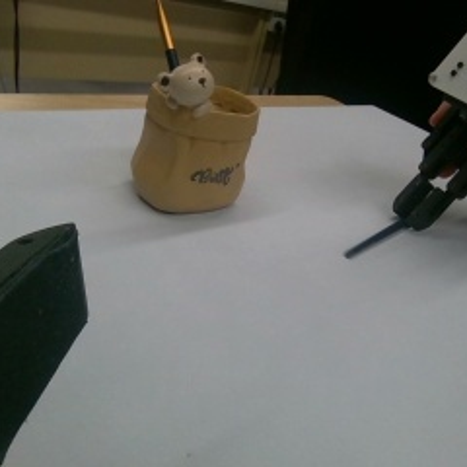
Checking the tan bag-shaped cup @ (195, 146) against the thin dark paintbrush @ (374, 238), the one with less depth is the tan bag-shaped cup.
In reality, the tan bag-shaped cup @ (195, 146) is 0.073 m wide.
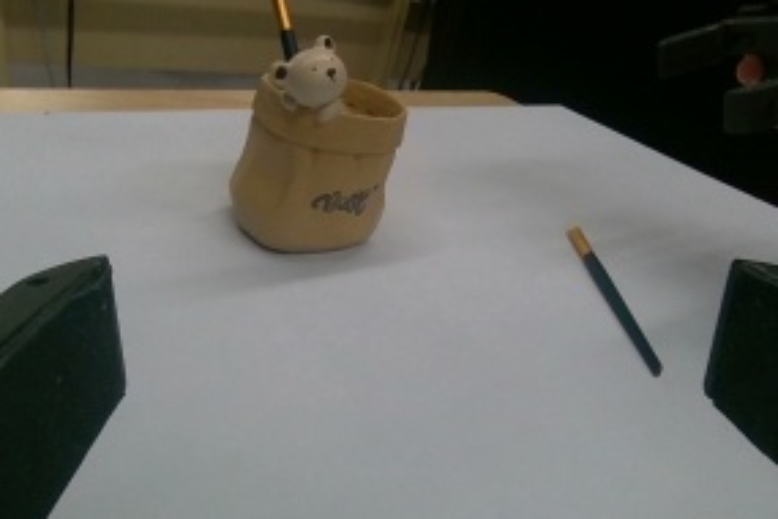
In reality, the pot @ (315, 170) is 0.073 m wide.
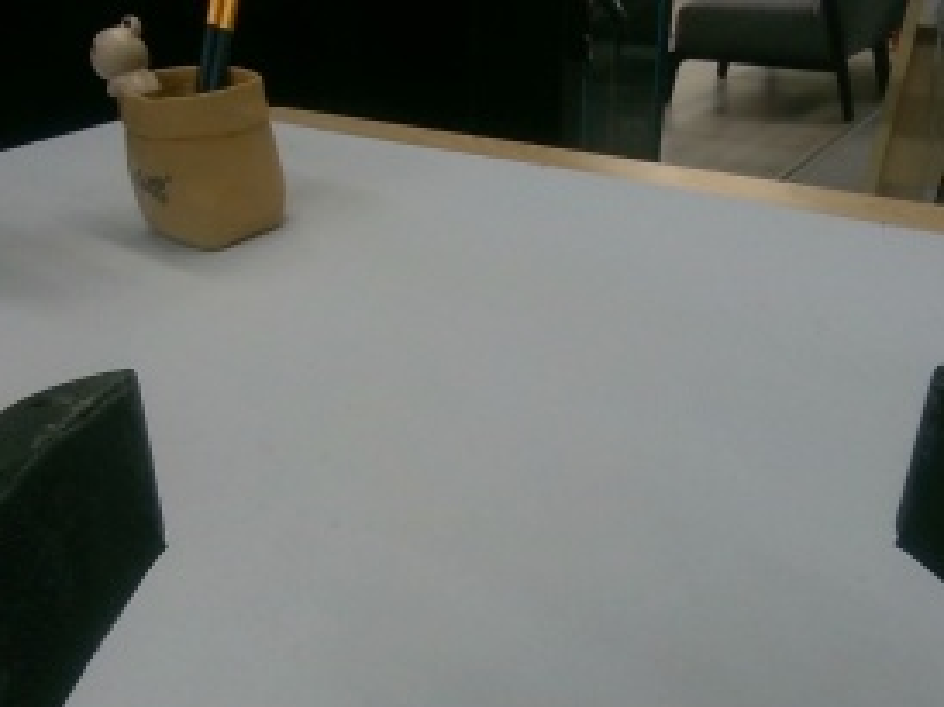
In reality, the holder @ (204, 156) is 0.076 m wide.
